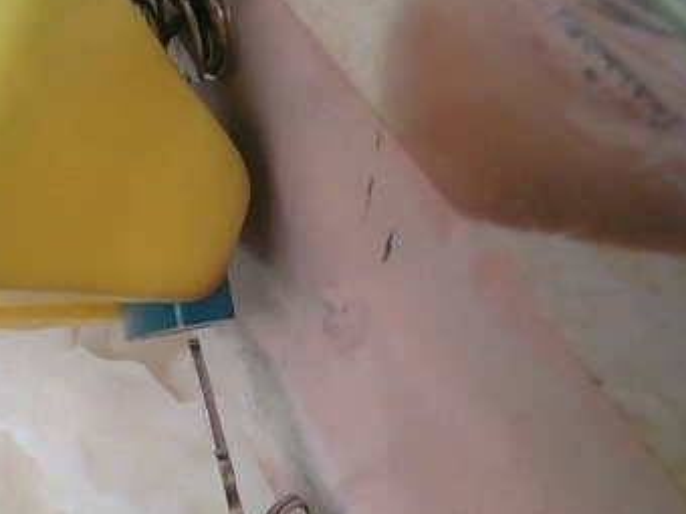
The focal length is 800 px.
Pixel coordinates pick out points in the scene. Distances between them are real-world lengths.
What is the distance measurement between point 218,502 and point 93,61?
13.3cm

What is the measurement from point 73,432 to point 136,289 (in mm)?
129

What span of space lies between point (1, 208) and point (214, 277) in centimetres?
2.9

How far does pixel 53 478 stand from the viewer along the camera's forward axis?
0.595 feet

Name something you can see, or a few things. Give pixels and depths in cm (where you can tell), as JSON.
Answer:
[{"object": "key", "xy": [218, 442]}, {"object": "padlock", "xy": [182, 317], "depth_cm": 8.8}]

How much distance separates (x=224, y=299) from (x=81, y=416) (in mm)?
116

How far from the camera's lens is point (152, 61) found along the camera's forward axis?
2.81 inches

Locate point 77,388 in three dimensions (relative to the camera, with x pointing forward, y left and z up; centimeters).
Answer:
(19.4, 6.7, -3.3)

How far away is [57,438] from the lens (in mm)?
187

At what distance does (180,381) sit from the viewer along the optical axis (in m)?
0.19

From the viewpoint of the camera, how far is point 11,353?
0.20 meters

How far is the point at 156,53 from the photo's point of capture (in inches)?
2.82

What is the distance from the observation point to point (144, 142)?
72 mm

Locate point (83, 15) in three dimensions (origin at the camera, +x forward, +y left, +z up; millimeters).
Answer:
(64, 21, 20)

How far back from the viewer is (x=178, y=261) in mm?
78
